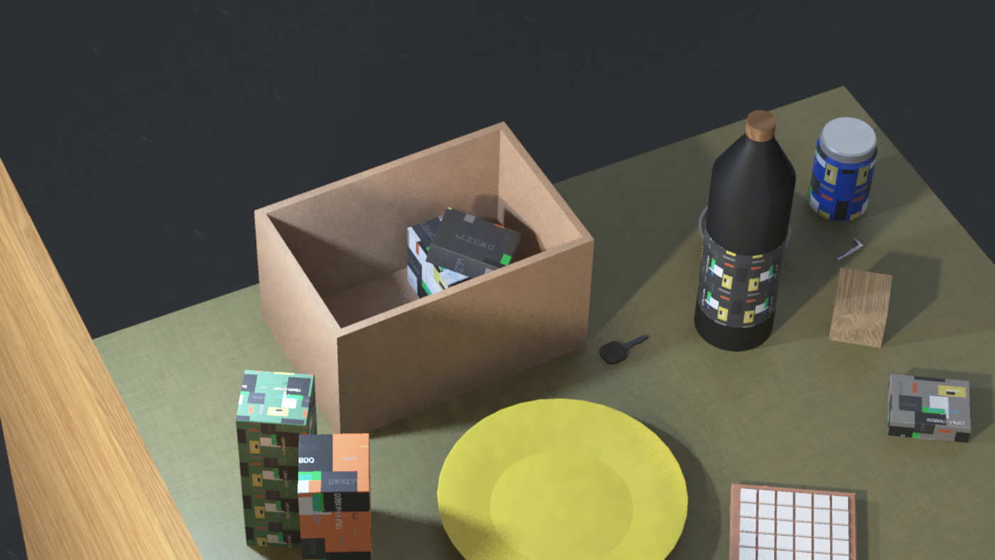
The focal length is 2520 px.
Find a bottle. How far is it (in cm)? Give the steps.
Pixel: (745, 239)
Opposite edges: (705, 225), (787, 235)
Size in pixels = sqrt((787 - 705)^2 + (235 - 225)^2) = 83 px
Real size ≈ 8.7 cm
Distance from the camera = focal length * real size / size in pixels = 2520 * 8.7 / 83 = 264.1 cm
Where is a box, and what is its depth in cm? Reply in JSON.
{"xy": [273, 453], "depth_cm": 246.1}
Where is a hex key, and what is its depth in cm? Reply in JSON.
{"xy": [851, 251], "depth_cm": 287.0}
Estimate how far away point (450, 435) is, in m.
2.680
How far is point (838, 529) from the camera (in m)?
2.587
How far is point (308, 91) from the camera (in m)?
4.016
